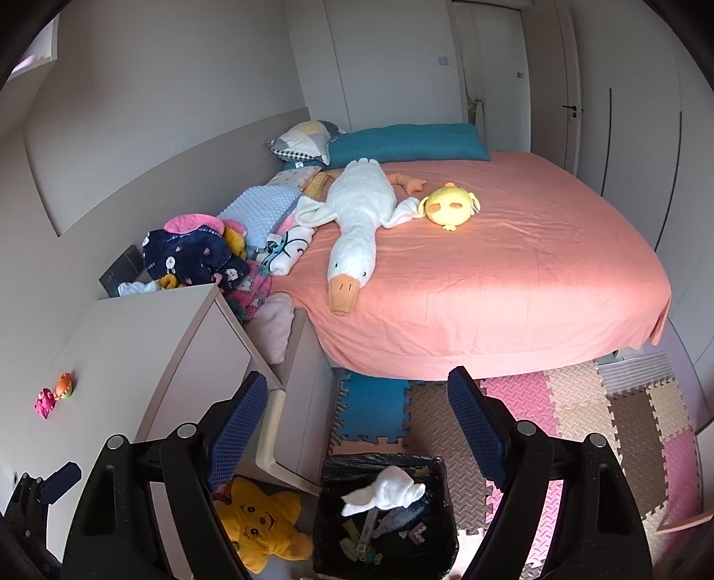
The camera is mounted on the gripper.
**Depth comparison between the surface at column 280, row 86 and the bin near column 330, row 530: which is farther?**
the surface at column 280, row 86

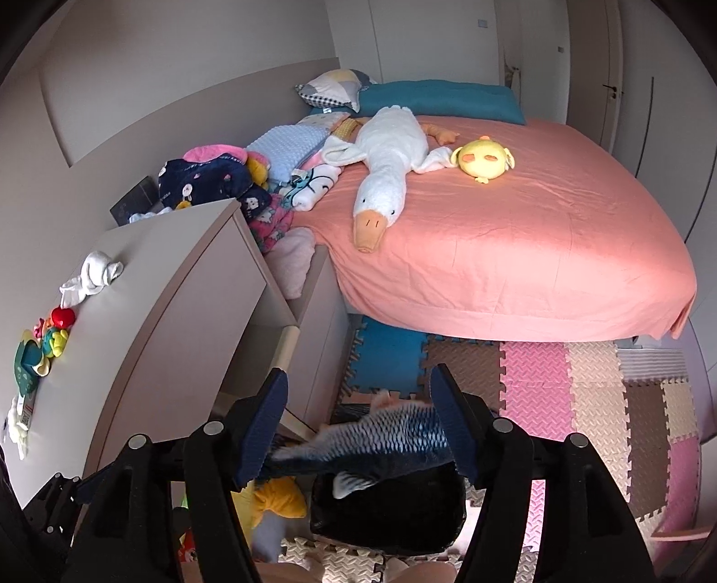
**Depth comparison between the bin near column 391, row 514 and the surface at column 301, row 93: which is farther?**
the surface at column 301, row 93

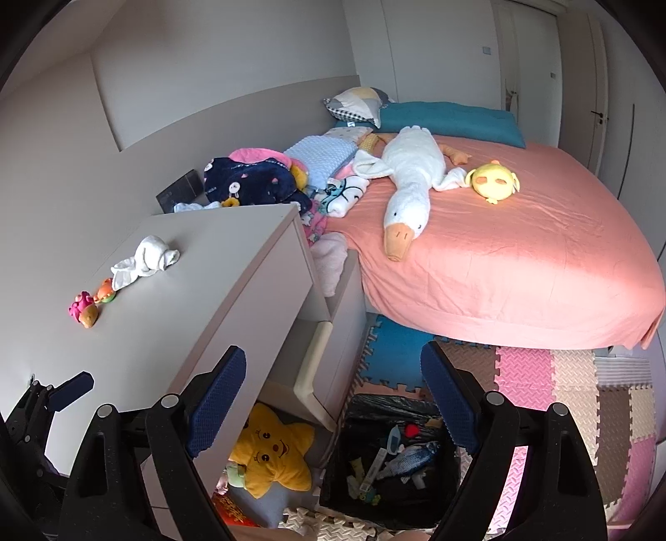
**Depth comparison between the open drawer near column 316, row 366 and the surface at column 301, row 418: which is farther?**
the surface at column 301, row 418

